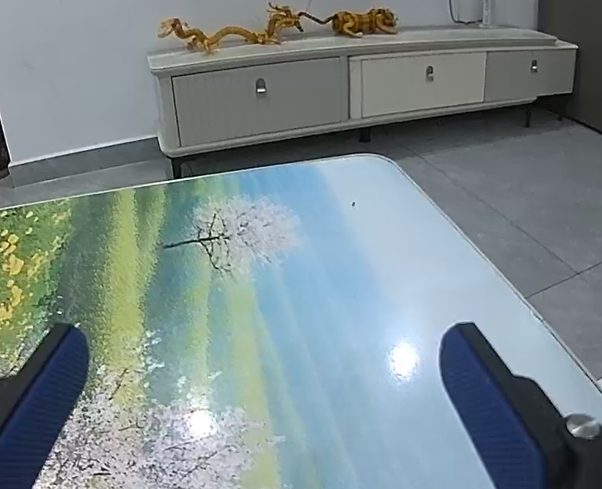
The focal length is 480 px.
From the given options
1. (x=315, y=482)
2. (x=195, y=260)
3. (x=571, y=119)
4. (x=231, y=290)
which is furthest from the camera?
(x=571, y=119)

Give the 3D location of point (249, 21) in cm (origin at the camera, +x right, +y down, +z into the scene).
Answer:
(-17.9, -79.8, 159.0)

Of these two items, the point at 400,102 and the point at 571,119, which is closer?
the point at 400,102

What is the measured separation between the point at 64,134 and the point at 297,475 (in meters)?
1.70

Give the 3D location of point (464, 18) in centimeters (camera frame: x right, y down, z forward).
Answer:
(73.8, -96.9, 185.9)

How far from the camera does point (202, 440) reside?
0.25m

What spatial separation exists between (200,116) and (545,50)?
146.7cm

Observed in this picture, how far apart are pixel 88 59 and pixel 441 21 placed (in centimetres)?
143.8

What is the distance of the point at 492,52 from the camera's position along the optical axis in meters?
1.67

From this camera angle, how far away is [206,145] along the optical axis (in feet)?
4.88

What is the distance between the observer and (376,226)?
424mm

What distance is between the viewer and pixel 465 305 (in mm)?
331

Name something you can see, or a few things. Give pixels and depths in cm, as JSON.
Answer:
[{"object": "table", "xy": [241, 293], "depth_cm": 35.5}]

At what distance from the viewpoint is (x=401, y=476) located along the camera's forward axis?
0.735 ft

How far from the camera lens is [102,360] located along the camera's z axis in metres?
0.30

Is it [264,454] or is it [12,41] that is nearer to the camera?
[264,454]

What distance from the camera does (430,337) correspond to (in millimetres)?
307
